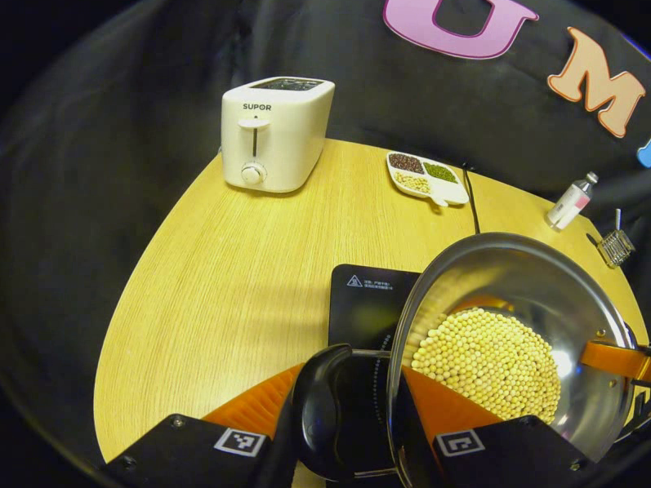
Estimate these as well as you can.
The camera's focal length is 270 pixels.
What is the depth value of the counter seen at (221,272) in millimeters?
Answer:
approx. 270 millimeters
How far are the spot at (209,389) and the spot at (366,122) from each other in millimeters?
Answer:
approx. 606 millimeters
Quick check: how far is the spot at (451,436) from the cooktop seen at (368,304) in millimeters?
Answer:
approx. 161 millimeters
Guess how far the spot at (269,141) is from the lens. Give it in millimeters.
Answer:
approx. 297 millimeters
